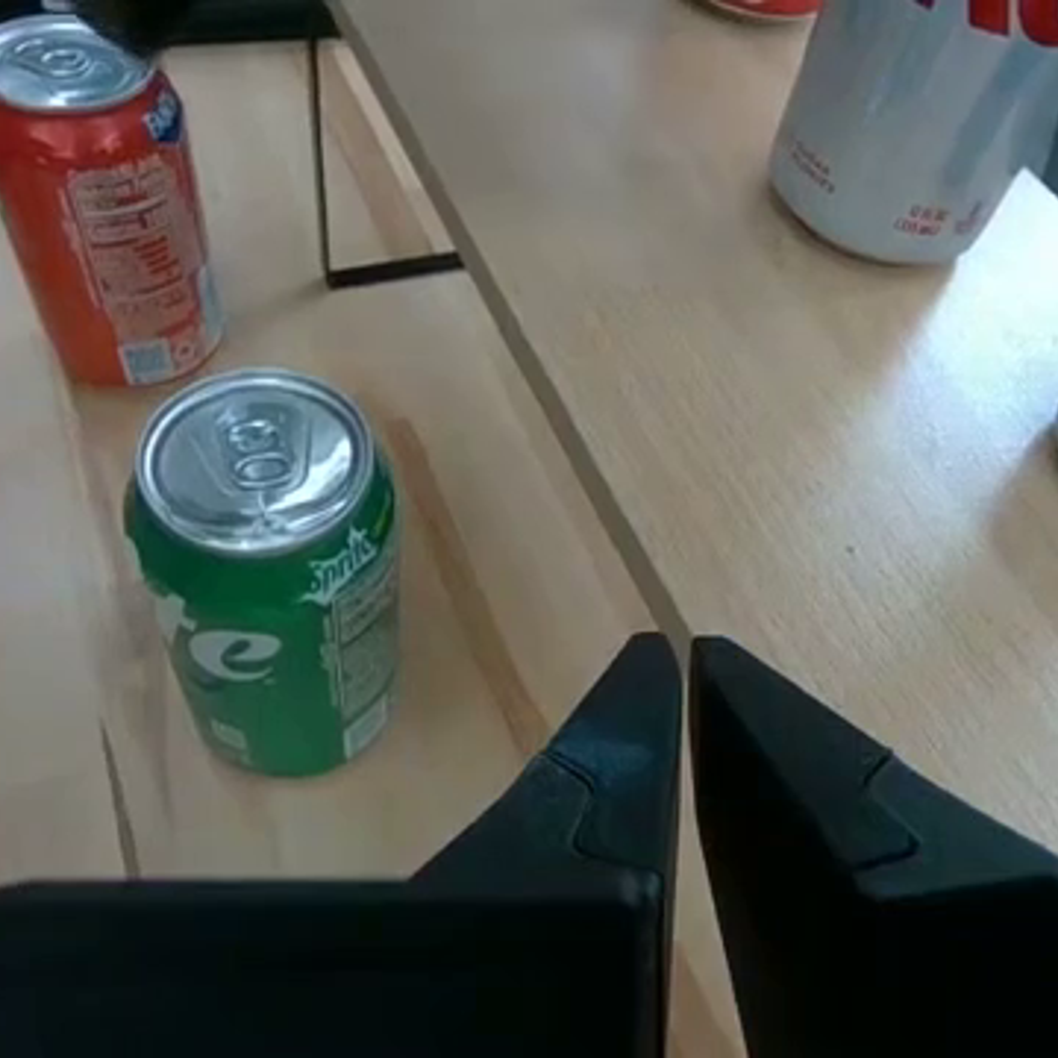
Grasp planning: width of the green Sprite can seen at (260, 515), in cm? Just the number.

5.8

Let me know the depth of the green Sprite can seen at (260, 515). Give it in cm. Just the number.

21.0

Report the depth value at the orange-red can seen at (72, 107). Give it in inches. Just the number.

11.3

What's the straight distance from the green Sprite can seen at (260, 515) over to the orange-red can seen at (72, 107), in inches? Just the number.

6.7

